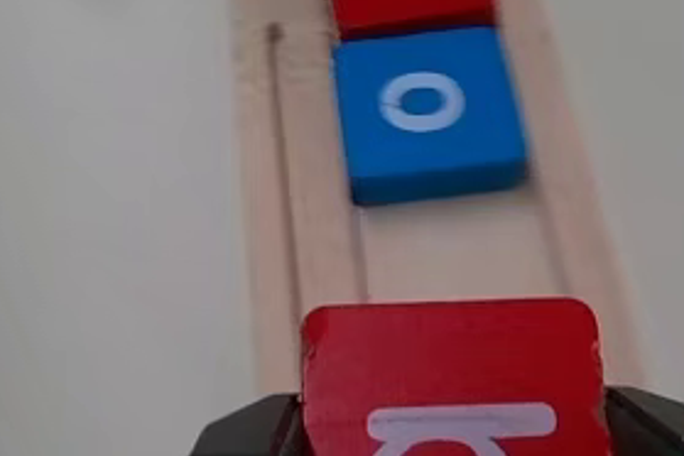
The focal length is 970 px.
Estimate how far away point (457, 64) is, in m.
0.16
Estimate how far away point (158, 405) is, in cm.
14.7
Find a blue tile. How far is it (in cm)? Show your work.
Location: (430, 118)
Opposite edges: (340, 126), (515, 104)
Size in pixels = √((515 - 340)² + (126 - 104)²) = 176 px
True size ≈ 2.8 cm
Depth = focal length · true size / size in pixels = 970 · 2.8 / 176 = 15.4 cm
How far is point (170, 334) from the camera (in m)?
0.15
